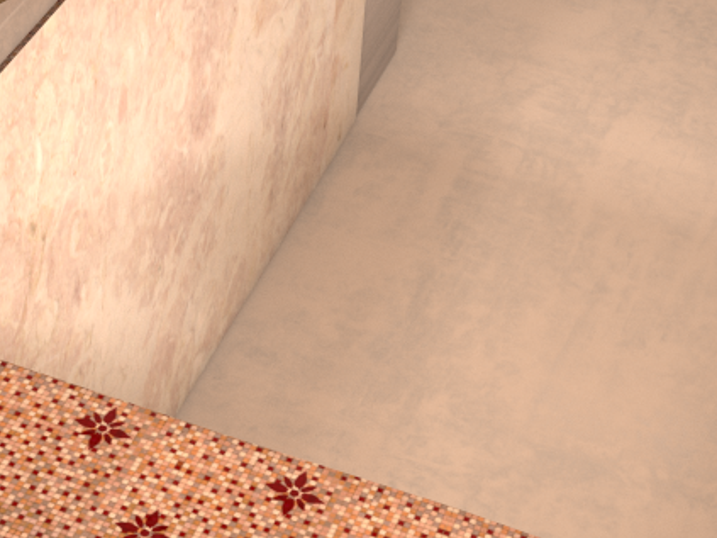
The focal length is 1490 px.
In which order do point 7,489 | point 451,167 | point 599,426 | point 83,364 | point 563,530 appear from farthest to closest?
1. point 451,167
2. point 599,426
3. point 563,530
4. point 83,364
5. point 7,489

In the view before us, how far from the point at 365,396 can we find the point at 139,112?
2.44 meters

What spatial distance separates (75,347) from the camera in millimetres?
6452

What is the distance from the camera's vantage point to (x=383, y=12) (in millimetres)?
9947

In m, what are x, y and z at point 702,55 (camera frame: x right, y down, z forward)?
(2.42, -1.47, 10.81)

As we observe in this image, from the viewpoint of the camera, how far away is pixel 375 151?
9.78 meters

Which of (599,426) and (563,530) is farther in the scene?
(599,426)

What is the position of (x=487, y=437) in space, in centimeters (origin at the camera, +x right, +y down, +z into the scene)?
(70, 91, 810)

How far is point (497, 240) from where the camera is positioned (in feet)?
30.4

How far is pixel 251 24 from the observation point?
24.6ft

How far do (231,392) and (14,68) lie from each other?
10.7ft

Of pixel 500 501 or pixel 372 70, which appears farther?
pixel 372 70

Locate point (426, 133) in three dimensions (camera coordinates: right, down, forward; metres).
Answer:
(0.44, -0.86, 9.96)

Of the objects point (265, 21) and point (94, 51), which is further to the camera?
point (265, 21)

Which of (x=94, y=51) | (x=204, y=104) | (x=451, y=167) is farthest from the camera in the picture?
(x=451, y=167)

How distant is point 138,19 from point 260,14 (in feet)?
4.87

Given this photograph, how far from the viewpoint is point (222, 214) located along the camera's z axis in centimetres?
789

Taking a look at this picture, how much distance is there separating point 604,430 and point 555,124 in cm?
265

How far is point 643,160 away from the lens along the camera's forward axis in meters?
9.91

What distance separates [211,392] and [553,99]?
3.50 meters

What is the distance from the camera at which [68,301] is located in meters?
6.25

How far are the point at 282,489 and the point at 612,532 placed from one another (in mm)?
4079

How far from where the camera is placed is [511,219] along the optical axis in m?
9.40
